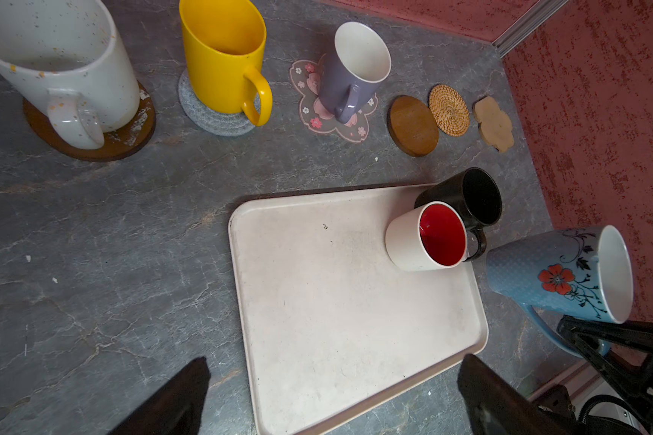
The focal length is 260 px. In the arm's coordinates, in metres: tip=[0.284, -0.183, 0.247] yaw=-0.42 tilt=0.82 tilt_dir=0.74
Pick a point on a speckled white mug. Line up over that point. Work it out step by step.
Speckled white mug: pixel (50, 44)
Spot straight below the gripper: (256, 322)
Error right in the picture ≈ -0.215 m
Error up in the picture ≈ 0.243 m
Picture right, in the arm's axes = (cos(yaw), sin(yaw)) = (cos(-0.42), sin(-0.42)) = (0.913, -0.408)
Picture up, in the arm's axes = (-sin(yaw), cos(yaw)) = (0.408, 0.913)
Move = error right · picture right + error up · picture up = -0.215 · (0.913, -0.408) + 0.243 · (0.408, 0.913) = (-0.097, 0.310) m
Goal = tip + move = (0.284, -0.183) + (-0.097, 0.310) = (0.187, 0.127) m
Length of the move = √((-0.097)² + 0.310²) = 0.325 m
Lined up to begin with (within 0.02 m)? 0.325 ≥ 0.02, so no
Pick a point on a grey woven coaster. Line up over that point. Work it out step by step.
Grey woven coaster: pixel (224, 125)
Spot straight below the gripper: (256, 322)
Error right in the picture ≈ -0.060 m
Error up in the picture ≈ 0.230 m
Picture right, in the arm's axes = (cos(yaw), sin(yaw)) = (cos(-0.42), sin(-0.42)) = (0.913, -0.408)
Picture up, in the arm's axes = (-sin(yaw), cos(yaw)) = (0.408, 0.913)
Move = error right · picture right + error up · picture up = -0.060 · (0.913, -0.408) + 0.230 · (0.408, 0.913) = (0.039, 0.234) m
Goal = tip + move = (0.284, -0.183) + (0.039, 0.234) = (0.323, 0.051) m
Length of the move = √(0.039² + 0.234²) = 0.237 m
Lined up to begin with (within 0.02 m)? 0.237 ≥ 0.02, so no
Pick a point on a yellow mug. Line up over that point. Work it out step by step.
Yellow mug: pixel (224, 25)
Spot straight below the gripper: (256, 322)
Error right in the picture ≈ -0.069 m
Error up in the picture ≈ 0.311 m
Picture right, in the arm's axes = (cos(yaw), sin(yaw)) = (cos(-0.42), sin(-0.42)) = (0.913, -0.408)
Picture up, in the arm's axes = (-sin(yaw), cos(yaw)) = (0.408, 0.913)
Move = error right · picture right + error up · picture up = -0.069 · (0.913, -0.408) + 0.311 · (0.408, 0.913) = (0.064, 0.312) m
Goal = tip + move = (0.284, -0.183) + (0.064, 0.312) = (0.348, 0.129) m
Length of the move = √(0.064² + 0.312²) = 0.318 m
Lined up to begin with (within 0.02 m)? 0.318 ≥ 0.02, so no
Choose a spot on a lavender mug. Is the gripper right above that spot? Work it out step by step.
Lavender mug: pixel (357, 62)
Spot straight below the gripper: (256, 322)
Error right in the picture ≈ 0.119 m
Error up in the picture ≈ 0.358 m
Picture right, in the arm's axes = (cos(yaw), sin(yaw)) = (cos(-0.42), sin(-0.42)) = (0.913, -0.408)
Picture up, in the arm's axes = (-sin(yaw), cos(yaw)) = (0.408, 0.913)
Move = error right · picture right + error up · picture up = 0.119 · (0.913, -0.408) + 0.358 · (0.408, 0.913) = (0.255, 0.278) m
Goal = tip + move = (0.284, -0.183) + (0.255, 0.278) = (0.539, 0.095) m
Length of the move = √(0.255² + 0.278²) = 0.377 m
Lined up (within 0.02 m)? 0.377 ≥ 0.02, so no
